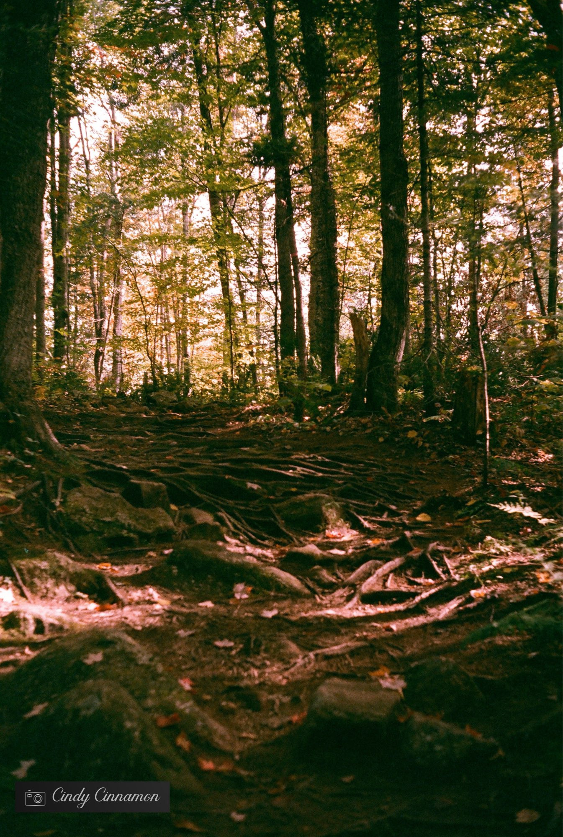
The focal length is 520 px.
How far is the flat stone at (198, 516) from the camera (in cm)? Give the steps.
Edges: (180, 516), (213, 516)
True size ≈ 36.8 cm
Size in the image = 213 - 180 = 33 px
Distance = focal length * true size / size in the image = 520 * 36.8 / 33 = 579.9 cm
